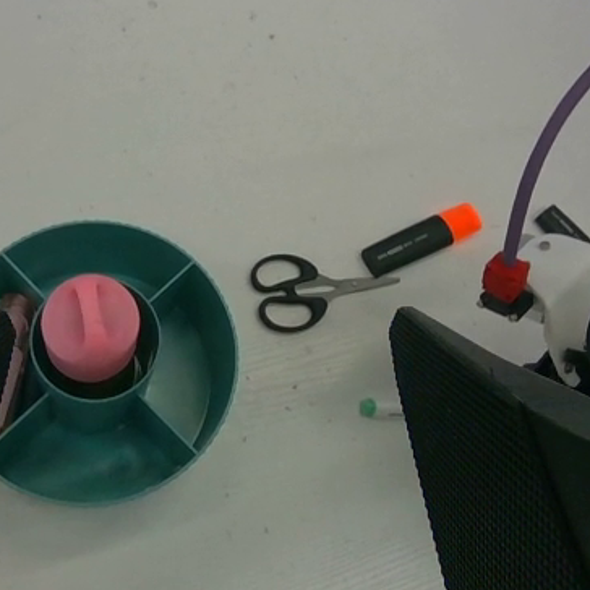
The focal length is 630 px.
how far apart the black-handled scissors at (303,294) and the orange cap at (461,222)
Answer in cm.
Around 14.5cm, point to point.
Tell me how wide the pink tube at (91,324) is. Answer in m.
Something like 0.041m.
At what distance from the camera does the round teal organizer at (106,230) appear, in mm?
Estimated at 355mm.
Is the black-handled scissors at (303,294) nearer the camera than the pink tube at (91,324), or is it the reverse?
The pink tube is closest.
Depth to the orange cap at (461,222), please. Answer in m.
Roughly 0.499m from the viewpoint.
